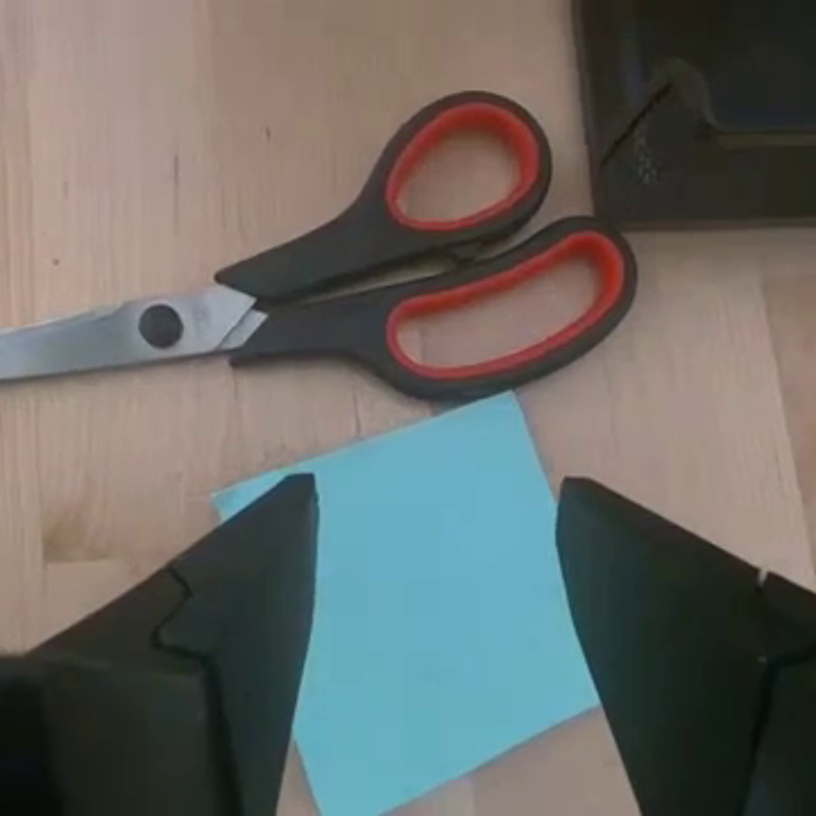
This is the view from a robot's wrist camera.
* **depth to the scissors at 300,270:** 17.9 centimetres
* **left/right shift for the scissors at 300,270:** left 2.6 centimetres
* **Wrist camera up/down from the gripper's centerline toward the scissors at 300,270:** up
